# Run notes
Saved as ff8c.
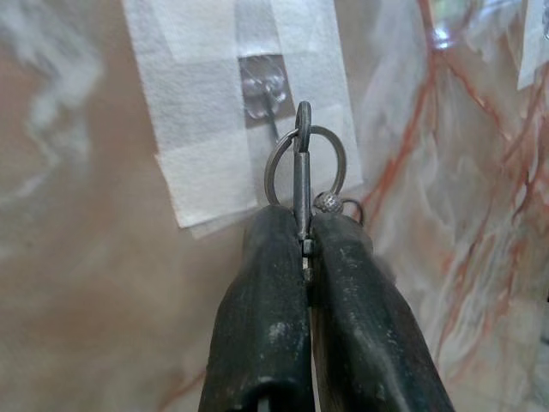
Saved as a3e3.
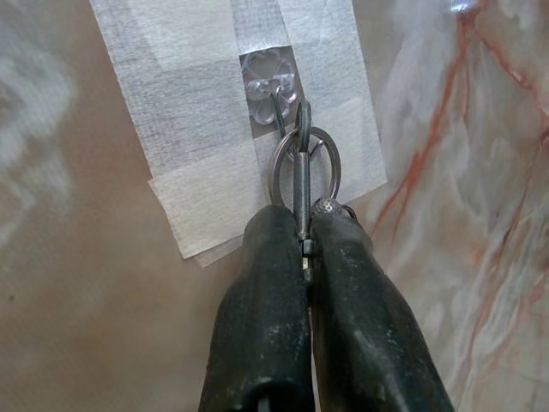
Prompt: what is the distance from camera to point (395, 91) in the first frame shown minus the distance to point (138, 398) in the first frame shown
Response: 5.1 centimeters, approximately.

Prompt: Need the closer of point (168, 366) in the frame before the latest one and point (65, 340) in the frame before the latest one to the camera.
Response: Point (65, 340) in the frame before the latest one, I think.

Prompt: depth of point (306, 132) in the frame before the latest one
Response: The depth is 12.7 centimeters.

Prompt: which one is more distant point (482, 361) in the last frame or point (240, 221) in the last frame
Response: Looks like point (482, 361) in the last frame.

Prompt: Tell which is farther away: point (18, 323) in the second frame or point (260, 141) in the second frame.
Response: Farther: point (260, 141) in the second frame

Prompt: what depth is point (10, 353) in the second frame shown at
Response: Estimated at 8.5 centimeters.

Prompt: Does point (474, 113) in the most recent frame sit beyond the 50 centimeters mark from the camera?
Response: No.

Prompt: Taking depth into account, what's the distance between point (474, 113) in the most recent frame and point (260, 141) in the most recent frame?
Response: It comes to 14.5 centimeters.

